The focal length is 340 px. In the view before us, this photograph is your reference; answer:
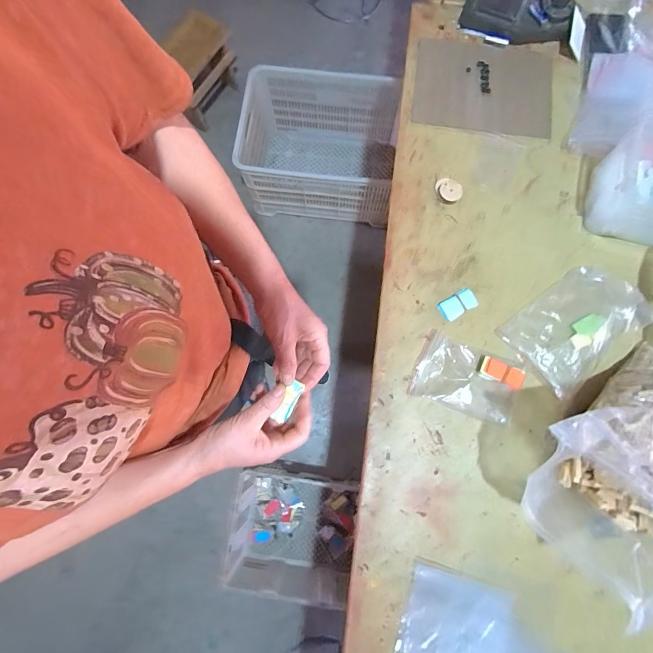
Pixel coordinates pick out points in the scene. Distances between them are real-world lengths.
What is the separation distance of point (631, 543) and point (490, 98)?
0.798 m

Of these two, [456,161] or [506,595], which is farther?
[456,161]

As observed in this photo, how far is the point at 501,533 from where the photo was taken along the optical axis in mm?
544

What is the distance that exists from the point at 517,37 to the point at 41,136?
93.6 centimetres

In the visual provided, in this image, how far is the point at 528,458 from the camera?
0.556m

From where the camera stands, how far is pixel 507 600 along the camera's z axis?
0.523m

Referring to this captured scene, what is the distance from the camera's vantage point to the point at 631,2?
2.379ft

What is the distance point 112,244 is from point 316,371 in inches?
10.16

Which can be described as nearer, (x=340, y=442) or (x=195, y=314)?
(x=195, y=314)

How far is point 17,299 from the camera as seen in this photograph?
0.161 m

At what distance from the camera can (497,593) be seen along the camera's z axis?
526 mm

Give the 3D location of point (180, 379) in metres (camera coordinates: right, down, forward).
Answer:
(-0.133, 0.049, 0.310)

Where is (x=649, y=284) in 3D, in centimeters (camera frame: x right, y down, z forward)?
(60.6, -7.8, 62.8)

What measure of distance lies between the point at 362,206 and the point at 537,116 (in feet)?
2.276

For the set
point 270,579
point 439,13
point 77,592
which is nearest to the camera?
point 439,13

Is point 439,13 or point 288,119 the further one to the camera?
point 288,119

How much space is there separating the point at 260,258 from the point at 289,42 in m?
1.996

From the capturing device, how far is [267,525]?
48.34 inches

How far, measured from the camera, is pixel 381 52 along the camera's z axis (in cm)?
158.3

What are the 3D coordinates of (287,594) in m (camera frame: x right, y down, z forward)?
(-0.120, 0.838, 1.065)

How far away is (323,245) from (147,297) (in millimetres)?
1254

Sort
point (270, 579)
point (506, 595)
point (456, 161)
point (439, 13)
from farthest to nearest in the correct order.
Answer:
1. point (270, 579)
2. point (439, 13)
3. point (456, 161)
4. point (506, 595)

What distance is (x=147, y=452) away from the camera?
36.1cm
